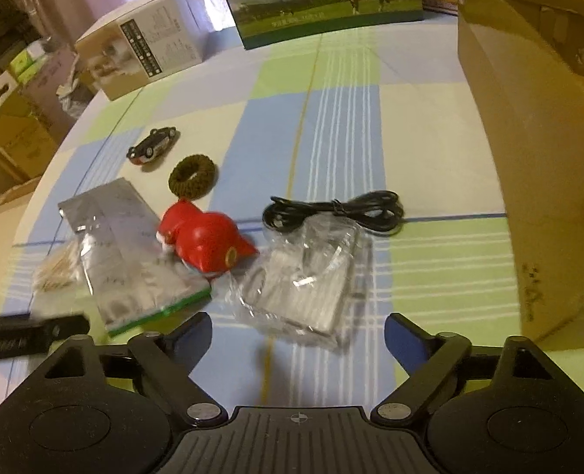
Along the camera's viewing axis, the open cardboard box @ (552, 148) is 11.6 cm out.
Along the camera's viewing axis, the foil pouch @ (126, 244) is 21.8 cm out.
Along the camera's viewing axis, point (458, 318) is 17.3 cm out.
Along the camera's viewing axis, the white box @ (143, 48) is 39.5 cm out.
